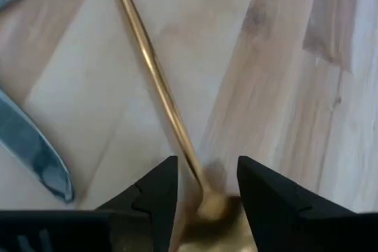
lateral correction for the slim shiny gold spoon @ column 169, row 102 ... Left
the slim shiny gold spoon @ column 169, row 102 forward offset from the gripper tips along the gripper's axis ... 2.1 centimeters
